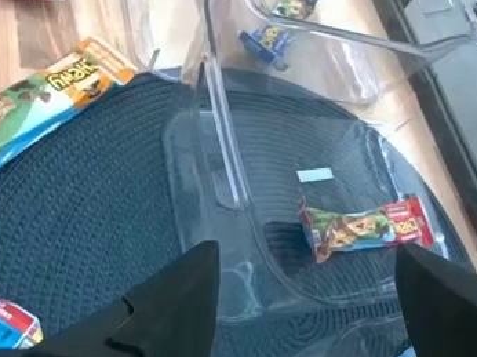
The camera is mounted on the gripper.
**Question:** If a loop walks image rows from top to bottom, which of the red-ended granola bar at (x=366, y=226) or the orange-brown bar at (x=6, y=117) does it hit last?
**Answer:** The red-ended granola bar.

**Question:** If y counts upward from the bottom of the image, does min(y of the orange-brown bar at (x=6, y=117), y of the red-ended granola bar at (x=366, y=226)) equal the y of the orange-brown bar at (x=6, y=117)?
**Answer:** No.

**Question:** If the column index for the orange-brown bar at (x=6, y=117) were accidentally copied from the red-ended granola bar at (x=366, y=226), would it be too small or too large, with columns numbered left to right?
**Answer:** Too large.

